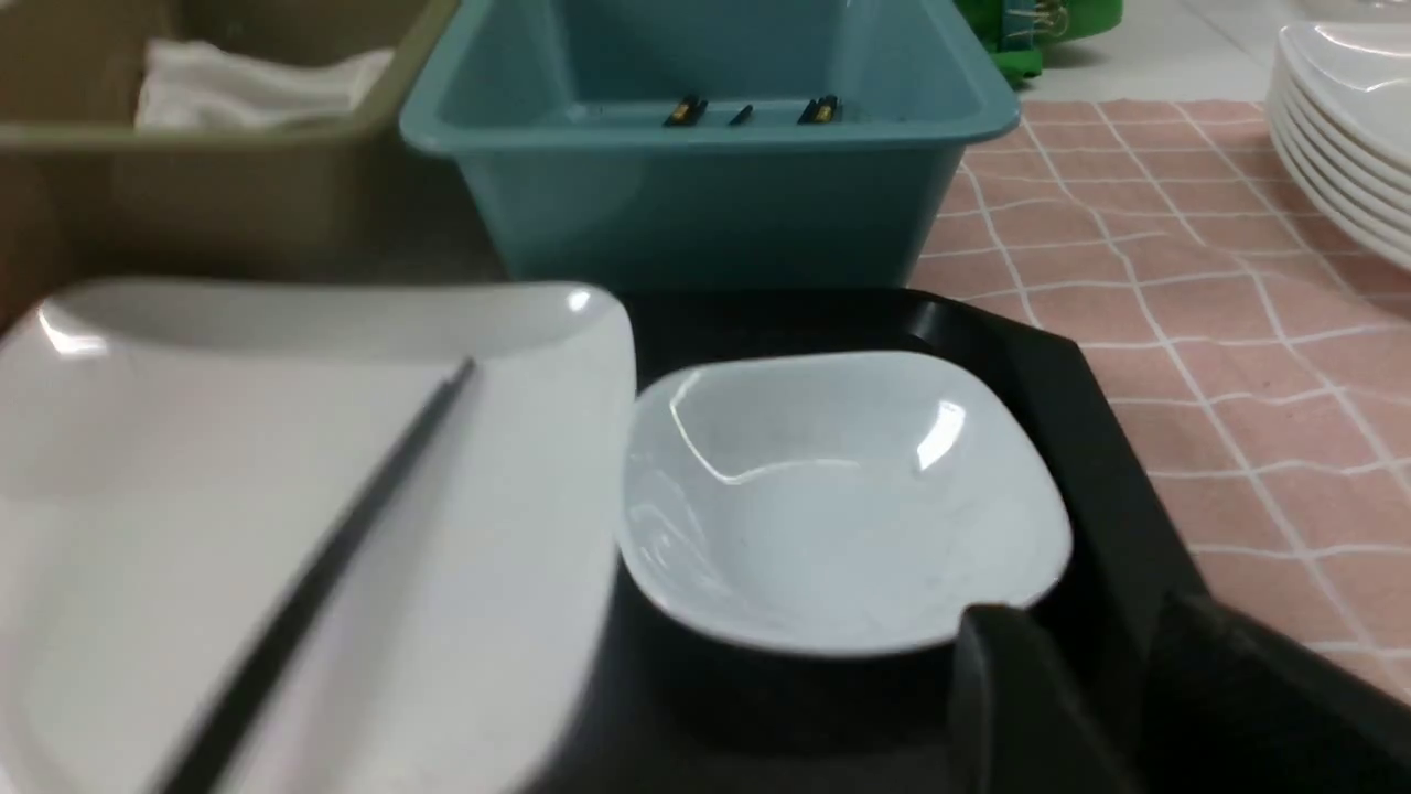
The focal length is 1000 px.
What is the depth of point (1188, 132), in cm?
61.7
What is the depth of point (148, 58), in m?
0.60
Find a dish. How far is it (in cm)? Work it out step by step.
Position in the image: (844, 503)
Edge pixels: (626, 521), (1057, 491)
Size in pixels = sqrt((1057 - 626)**2 + (521 - 491)**2) = 432 px
Real size ~ 13.8 cm
Distance from the camera = focal length * real size / size in pixels = 1000 * 13.8 / 432 = 31.9 cm
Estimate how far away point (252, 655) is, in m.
0.30
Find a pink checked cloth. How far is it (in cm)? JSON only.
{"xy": [1133, 233], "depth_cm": 51.2}
